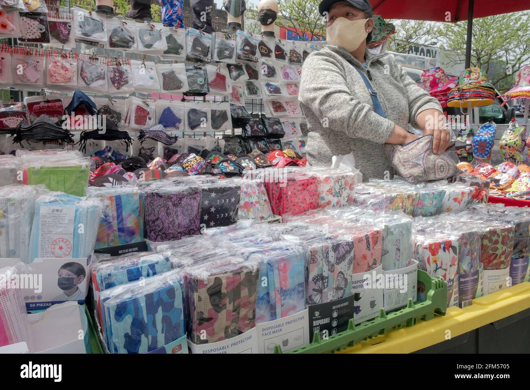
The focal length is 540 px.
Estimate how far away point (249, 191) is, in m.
1.561
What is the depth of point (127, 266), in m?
1.137
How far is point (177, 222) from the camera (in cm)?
137.5
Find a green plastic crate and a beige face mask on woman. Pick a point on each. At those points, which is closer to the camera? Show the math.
Green plastic crate: at (383, 320), depth ~ 125.3 cm
Beige face mask on woman: at (346, 33), depth ~ 193.0 cm
Depths: 125.3 < 193.0
Closer: green plastic crate
